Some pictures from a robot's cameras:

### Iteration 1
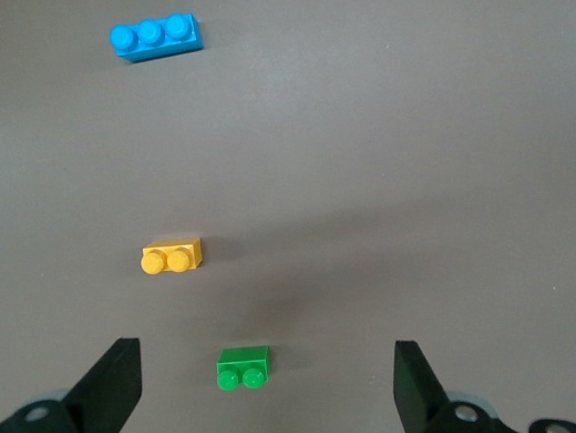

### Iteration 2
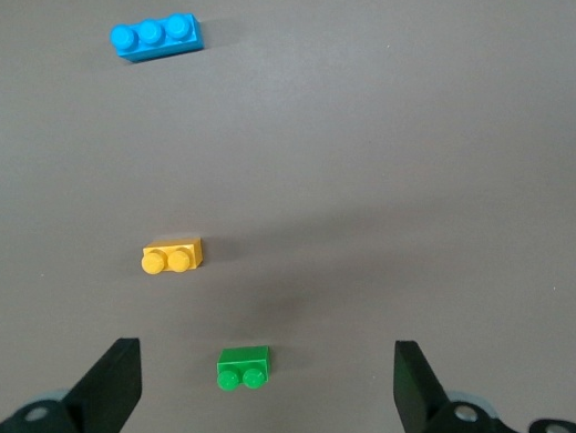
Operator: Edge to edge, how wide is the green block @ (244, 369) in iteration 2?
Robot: 6.4 cm.
